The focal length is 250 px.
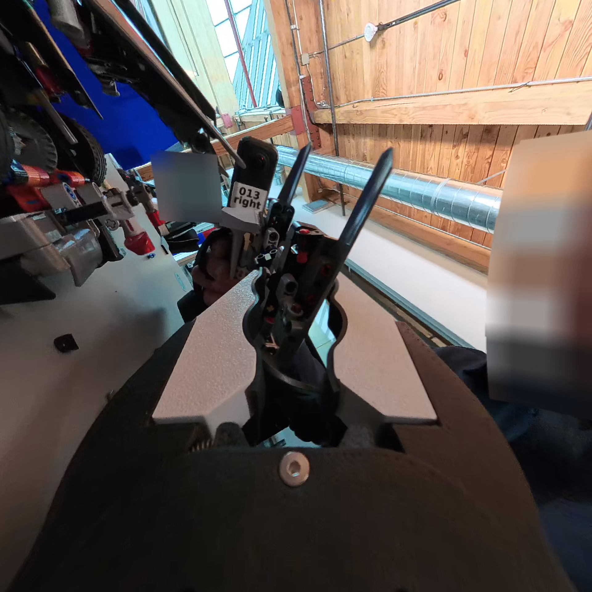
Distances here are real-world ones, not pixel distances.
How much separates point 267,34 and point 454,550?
5.480 meters

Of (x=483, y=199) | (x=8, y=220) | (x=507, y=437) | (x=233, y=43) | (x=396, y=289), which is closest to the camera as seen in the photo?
(x=8, y=220)

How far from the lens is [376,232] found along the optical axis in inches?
129.96

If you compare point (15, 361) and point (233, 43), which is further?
point (233, 43)

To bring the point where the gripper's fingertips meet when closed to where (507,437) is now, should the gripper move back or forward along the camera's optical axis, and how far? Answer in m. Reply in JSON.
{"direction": "forward", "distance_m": 0.124}

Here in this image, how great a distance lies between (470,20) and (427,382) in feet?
9.809

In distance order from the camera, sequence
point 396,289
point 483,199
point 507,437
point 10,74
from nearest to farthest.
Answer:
point 10,74 < point 507,437 < point 483,199 < point 396,289

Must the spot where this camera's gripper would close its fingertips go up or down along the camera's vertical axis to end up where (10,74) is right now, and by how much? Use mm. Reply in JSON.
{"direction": "up", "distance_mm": 67}

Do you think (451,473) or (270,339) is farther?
(270,339)

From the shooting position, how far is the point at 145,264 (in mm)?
282

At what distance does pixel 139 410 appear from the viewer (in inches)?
2.50

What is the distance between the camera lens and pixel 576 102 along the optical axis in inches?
53.50

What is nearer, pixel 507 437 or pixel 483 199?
pixel 507 437

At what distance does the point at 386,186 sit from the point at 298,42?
2.646 m

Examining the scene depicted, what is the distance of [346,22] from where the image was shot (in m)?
2.801

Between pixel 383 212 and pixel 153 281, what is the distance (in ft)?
12.346

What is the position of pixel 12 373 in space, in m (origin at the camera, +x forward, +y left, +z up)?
(0.083, 0.094, -0.026)

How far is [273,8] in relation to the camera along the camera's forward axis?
9.782 feet

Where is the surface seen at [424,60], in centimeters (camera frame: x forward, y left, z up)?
(225.3, -116.2, 213.5)

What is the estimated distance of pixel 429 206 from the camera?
183.1 centimetres

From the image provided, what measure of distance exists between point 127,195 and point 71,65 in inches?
8.75

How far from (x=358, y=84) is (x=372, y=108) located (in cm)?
70.5

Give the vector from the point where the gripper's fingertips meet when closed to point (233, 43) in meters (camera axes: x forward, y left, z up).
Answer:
(4.264, 1.105, 4.477)

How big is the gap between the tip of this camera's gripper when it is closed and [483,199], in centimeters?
186.6

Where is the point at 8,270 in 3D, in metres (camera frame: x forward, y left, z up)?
(0.070, 0.081, 0.007)

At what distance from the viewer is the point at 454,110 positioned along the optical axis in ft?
6.364

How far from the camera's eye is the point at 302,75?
3380mm
